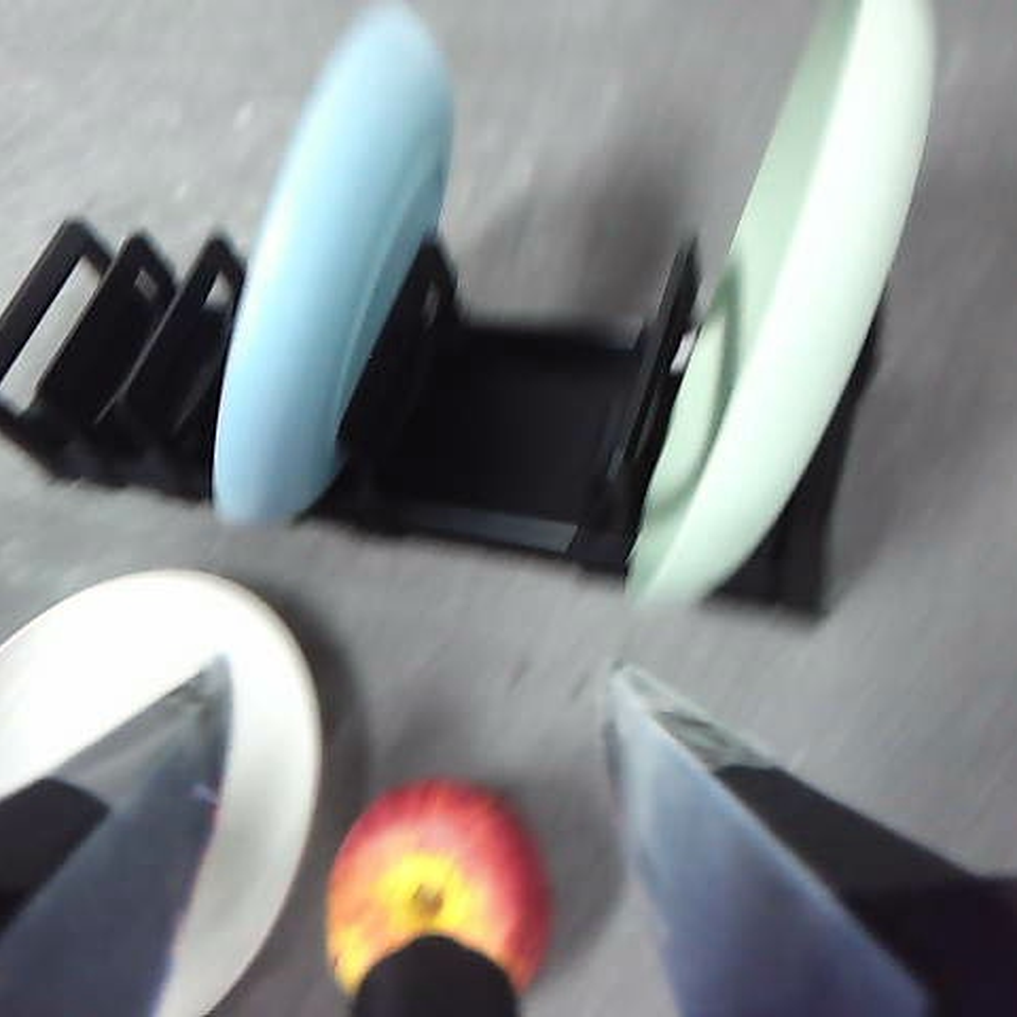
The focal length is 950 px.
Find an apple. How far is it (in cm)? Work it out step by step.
Pixel: (437, 859)
Opposite edges: (330, 889), (548, 883)
Apparent size = √((548 − 330)² + (889 − 883)²) = 218 px
Actual size ≈ 6.8 cm
Distance = focal length × actual size ÷ apparent size = 950 × 6.8 ÷ 218 = 29.6 cm
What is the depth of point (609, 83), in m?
0.543
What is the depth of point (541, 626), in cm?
38.8
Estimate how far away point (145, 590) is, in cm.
43.3
